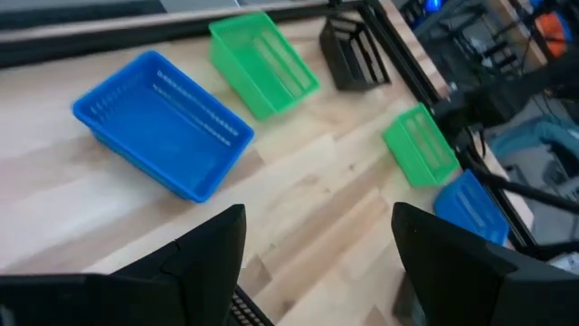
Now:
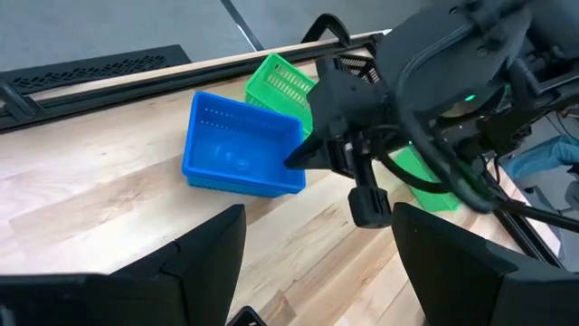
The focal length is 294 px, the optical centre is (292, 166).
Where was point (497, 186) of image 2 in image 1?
[479, 160]
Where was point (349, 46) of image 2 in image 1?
[339, 7]
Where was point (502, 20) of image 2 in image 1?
moved
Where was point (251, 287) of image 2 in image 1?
hidden
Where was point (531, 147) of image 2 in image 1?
[516, 124]
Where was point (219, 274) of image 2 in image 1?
on the gripper
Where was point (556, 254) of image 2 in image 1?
[529, 227]
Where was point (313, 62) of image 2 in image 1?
[301, 22]
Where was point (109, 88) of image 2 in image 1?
[72, 35]
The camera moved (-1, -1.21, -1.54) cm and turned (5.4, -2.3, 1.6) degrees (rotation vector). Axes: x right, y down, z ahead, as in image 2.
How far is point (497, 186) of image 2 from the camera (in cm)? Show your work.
In image 1: (479, 160)
Lens distortion: small
Without the rotation = (479, 160) rotated by (-5.4, 2.3, -1.6) degrees = (497, 182)
Shift in y = 182 - 186 = -4 px, too small to triangulate
Depth ≈ 73.5 cm
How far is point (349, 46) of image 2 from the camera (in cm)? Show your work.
In image 1: (339, 7)
Lens distortion: small
Without the rotation = (339, 7) rotated by (-5.4, 2.3, -1.6) degrees = (345, 39)
Shift in y = 39 - 46 = -7 px, too small to triangulate
Depth ≈ 71.7 cm
